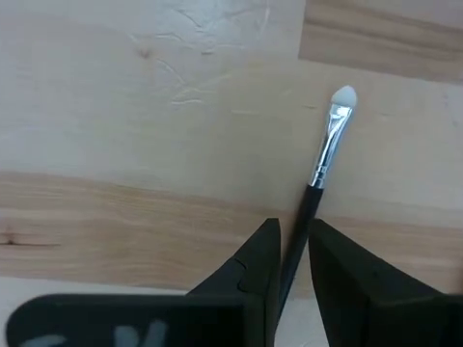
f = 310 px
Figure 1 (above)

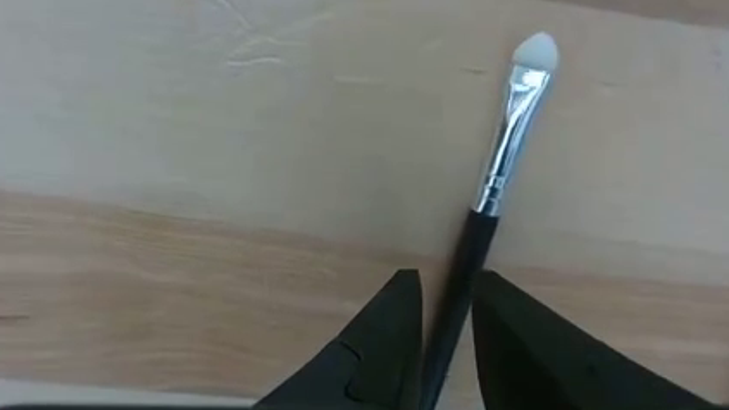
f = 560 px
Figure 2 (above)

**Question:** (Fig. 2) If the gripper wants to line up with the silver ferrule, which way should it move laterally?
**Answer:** Right.

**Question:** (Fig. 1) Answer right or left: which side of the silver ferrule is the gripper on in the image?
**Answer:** Left.

